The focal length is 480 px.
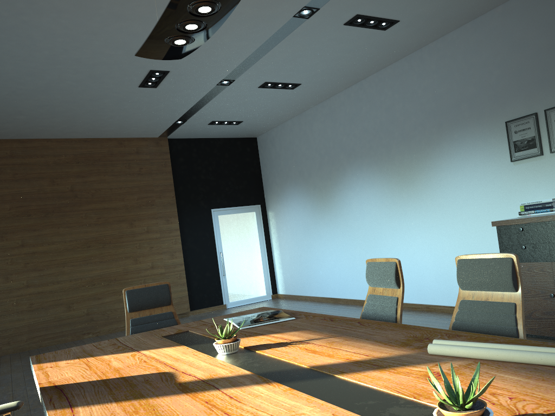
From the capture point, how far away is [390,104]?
7292 millimetres

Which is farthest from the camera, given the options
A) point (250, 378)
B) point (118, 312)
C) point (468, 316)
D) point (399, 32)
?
point (118, 312)

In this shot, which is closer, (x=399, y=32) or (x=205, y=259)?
(x=399, y=32)

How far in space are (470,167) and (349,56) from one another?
222 cm

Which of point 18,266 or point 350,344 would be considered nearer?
point 350,344

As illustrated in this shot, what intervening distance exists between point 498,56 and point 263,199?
6205 millimetres

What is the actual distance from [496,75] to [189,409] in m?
5.58

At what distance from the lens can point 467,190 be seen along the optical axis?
6269mm

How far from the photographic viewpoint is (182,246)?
391 inches

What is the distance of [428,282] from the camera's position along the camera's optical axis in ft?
23.0

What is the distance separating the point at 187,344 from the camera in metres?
2.92

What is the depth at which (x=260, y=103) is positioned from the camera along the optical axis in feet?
27.2

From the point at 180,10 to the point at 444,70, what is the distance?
4.95m

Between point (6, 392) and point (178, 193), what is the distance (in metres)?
5.29

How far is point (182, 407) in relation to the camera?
175 centimetres

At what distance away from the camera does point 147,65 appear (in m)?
5.99

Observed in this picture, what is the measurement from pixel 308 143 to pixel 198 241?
3088mm

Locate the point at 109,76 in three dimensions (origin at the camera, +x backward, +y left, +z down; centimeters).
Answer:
(-619, 216, -198)

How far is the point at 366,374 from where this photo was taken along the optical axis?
1.84m

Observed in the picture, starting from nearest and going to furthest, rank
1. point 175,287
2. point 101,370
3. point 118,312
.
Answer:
1. point 101,370
2. point 118,312
3. point 175,287

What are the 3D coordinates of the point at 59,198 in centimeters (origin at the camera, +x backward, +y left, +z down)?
(-877, 398, -58)

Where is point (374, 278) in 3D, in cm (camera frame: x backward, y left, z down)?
(-344, -69, 35)

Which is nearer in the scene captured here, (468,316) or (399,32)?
(468,316)
